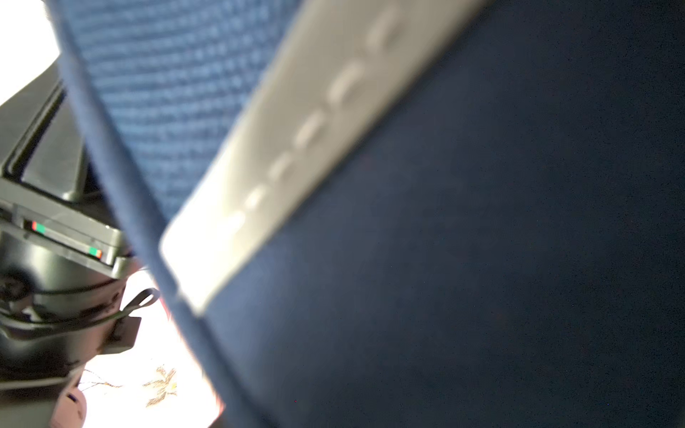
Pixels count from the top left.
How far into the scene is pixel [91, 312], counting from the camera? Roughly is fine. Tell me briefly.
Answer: Somewhere near 14 cm.
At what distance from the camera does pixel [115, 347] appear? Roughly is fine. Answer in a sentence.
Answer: The depth is 17 cm.
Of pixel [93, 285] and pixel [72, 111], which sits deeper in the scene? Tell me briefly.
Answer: pixel [93, 285]
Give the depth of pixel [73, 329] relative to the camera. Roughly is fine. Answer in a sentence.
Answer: Its depth is about 14 cm.
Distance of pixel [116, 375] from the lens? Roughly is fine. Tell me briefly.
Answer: Depth: 43 cm.
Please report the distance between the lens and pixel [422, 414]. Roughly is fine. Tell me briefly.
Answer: About 4 cm.
